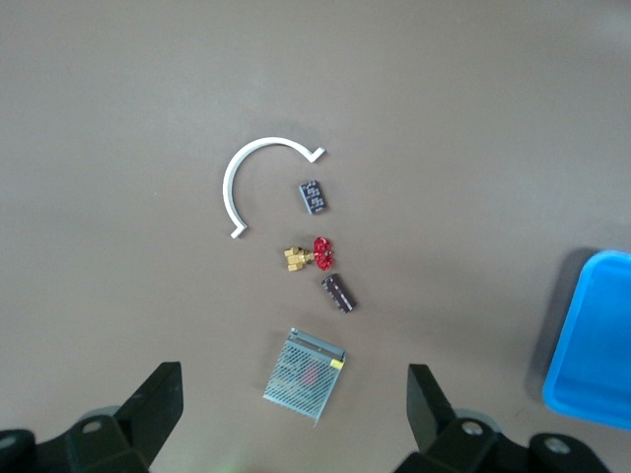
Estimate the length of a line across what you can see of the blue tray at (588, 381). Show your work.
Actual span ≈ 24.7 cm
Opposite edges: (587, 262), (587, 419)
Span in pixels = 419 − 262 = 157 px
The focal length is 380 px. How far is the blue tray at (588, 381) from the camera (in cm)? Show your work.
Depth = focal length × actual span / span in pixels = 380 × 24.7 / 157 = 59.8 cm
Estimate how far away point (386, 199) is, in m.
0.604
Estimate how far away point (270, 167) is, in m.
0.614
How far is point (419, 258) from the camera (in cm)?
61.1
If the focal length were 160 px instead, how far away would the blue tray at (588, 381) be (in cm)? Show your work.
Depth = focal length × actual span / span in pixels = 160 × 24.7 / 157 = 25.2 cm
